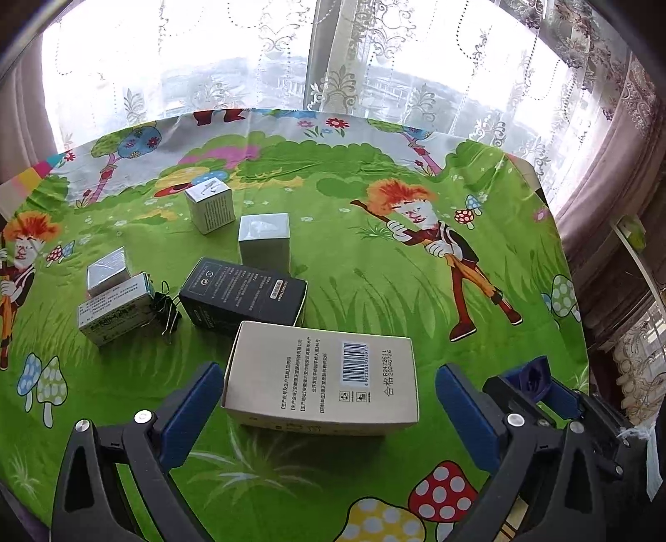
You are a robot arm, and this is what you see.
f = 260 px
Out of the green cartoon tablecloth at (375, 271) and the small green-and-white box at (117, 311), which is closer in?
small green-and-white box
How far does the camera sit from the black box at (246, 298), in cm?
15.6
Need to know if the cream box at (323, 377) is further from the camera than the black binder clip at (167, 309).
no
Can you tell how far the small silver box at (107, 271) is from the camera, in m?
0.152
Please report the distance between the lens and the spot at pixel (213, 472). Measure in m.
0.118
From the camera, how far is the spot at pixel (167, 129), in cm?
35.6
